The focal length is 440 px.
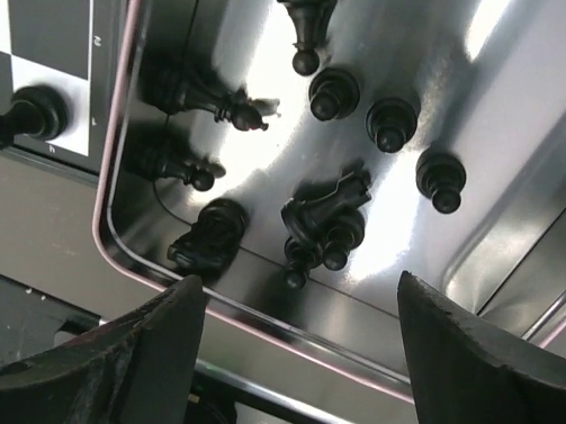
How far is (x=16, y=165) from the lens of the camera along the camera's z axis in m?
0.250

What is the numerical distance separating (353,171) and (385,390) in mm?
100

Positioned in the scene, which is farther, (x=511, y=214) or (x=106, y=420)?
(x=511, y=214)

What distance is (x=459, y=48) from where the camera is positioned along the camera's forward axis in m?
0.171

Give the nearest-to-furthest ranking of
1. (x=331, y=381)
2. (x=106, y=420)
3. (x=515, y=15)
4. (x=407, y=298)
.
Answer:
(x=106, y=420) → (x=407, y=298) → (x=515, y=15) → (x=331, y=381)

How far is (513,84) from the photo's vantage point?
6.76 inches

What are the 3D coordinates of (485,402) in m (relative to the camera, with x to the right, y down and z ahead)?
(0.036, 0.034, 0.074)

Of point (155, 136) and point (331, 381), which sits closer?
point (155, 136)

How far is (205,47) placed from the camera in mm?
193

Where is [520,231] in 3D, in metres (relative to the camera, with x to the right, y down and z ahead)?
(0.111, 0.009, 0.198)

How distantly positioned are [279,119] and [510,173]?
105mm

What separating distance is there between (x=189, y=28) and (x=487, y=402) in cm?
17.8

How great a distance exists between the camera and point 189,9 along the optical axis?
18.5 centimetres

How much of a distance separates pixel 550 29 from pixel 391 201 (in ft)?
0.306

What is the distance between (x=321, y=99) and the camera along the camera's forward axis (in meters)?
0.164

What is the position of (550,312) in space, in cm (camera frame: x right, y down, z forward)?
(10.7, 4.0, 16.7)

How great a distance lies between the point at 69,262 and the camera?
0.902ft

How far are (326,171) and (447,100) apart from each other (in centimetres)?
6.1

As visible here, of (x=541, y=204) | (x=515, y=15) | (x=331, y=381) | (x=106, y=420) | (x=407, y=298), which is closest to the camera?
(x=106, y=420)

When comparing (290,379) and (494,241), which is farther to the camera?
(290,379)

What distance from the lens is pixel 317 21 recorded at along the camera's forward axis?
0.165 m

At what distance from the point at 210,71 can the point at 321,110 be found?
6.2 centimetres

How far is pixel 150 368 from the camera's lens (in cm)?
9.6
